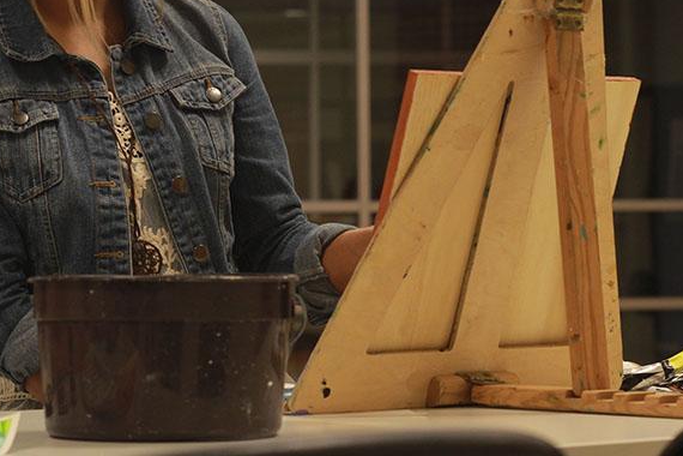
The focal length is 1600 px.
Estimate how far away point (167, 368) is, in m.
1.23
